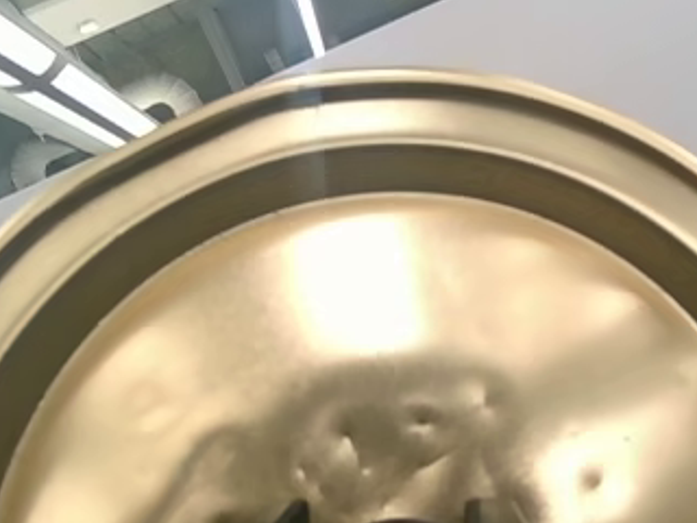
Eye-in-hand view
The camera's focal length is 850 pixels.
- Between the point at (x=658, y=77) and the point at (x=53, y=5), which is at greater depth?
[A] the point at (x=658, y=77)
[B] the point at (x=53, y=5)
- B
- How far off is the point at (x=578, y=9) from the point at (x=53, y=5)?
[A] 310 cm
[B] 111 cm
[C] 157 cm
[D] 220 cm
- D
- Between the point at (x=578, y=9) and the point at (x=86, y=22), which is further from where the shot was taken?
[A] the point at (x=578, y=9)
[B] the point at (x=86, y=22)
- B
- Along the viewing direction, how far away is the point at (x=160, y=42)?
[A] 2147 cm
[B] 549 cm
[C] 1085 cm
[D] 277 cm
- D
- What is the distance between the camera and the point at (x=639, y=68)?
[A] 40 cm
[B] 27 cm
- A
- How far from the camera would you say the point at (x=127, y=29) is?
[A] 168 cm
[B] 267 cm
- B
